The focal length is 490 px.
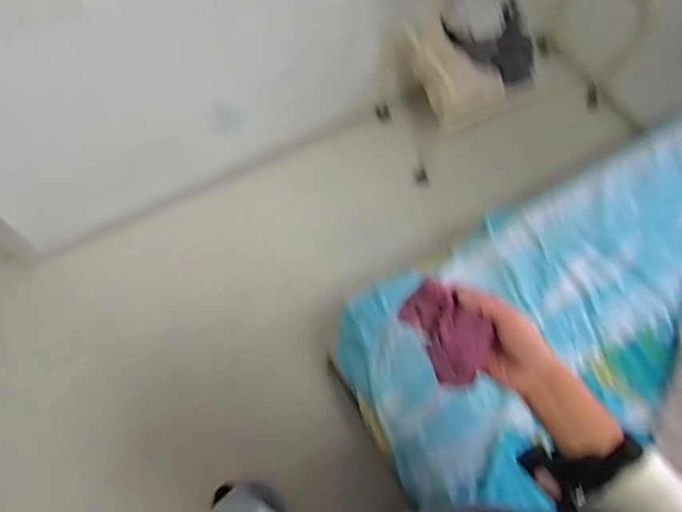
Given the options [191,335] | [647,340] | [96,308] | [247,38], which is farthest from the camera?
[191,335]

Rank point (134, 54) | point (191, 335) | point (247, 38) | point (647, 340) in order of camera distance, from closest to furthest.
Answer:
point (647, 340), point (134, 54), point (247, 38), point (191, 335)

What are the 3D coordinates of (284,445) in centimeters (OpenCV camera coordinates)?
(-21.3, 70.8, 180.7)

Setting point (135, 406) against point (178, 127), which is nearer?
point (178, 127)

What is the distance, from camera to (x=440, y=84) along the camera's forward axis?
1.426 m

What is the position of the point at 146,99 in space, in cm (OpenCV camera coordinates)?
(-53.4, -42.9, 133.7)

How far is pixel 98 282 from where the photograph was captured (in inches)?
60.70

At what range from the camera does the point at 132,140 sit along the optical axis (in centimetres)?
137.8

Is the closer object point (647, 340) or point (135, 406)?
point (647, 340)

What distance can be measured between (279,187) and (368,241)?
411mm

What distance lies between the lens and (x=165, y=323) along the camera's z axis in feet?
5.441

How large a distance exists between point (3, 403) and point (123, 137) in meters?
1.115

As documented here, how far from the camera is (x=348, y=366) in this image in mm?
1007

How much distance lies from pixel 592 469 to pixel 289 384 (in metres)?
1.497

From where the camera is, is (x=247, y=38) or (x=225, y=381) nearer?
(x=247, y=38)

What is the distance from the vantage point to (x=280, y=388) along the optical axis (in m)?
1.832

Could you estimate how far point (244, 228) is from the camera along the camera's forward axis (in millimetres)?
1654

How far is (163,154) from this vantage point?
1449mm

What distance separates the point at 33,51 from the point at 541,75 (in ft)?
5.624

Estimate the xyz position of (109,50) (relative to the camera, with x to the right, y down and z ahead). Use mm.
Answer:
(-570, -505, 1202)

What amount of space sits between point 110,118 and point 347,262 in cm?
91.4

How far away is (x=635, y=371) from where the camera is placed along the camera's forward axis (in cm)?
94.7

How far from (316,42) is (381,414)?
1.066 m
